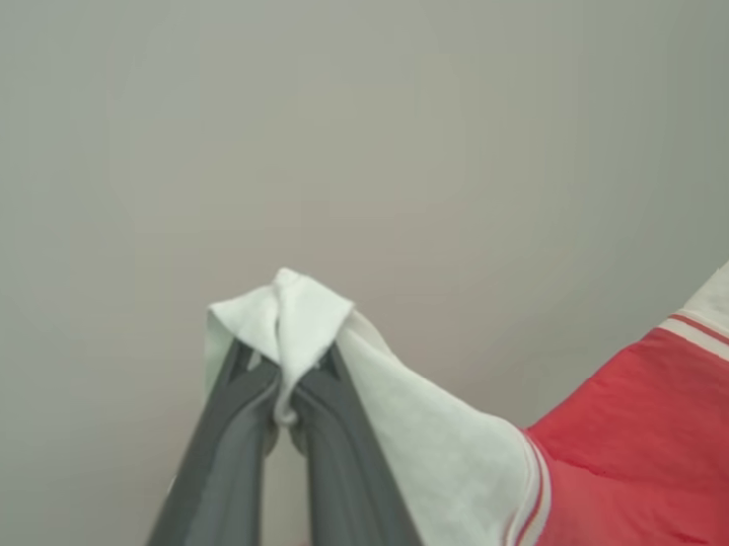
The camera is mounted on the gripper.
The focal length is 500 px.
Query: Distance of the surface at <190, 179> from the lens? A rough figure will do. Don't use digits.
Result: Two hundred seventy-six millimetres
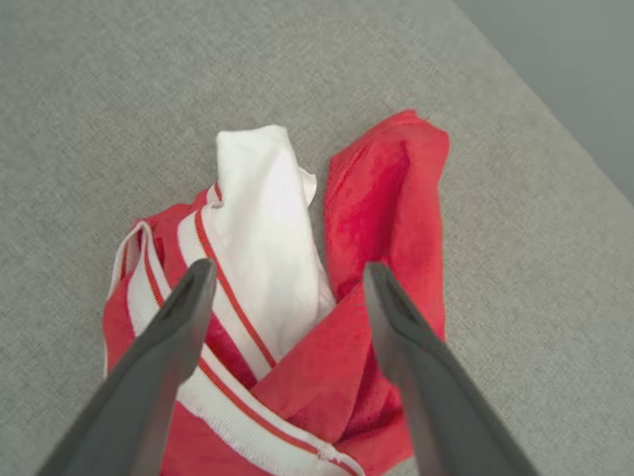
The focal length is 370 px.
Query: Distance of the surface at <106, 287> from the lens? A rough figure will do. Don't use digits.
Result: One hundred seventy-nine millimetres
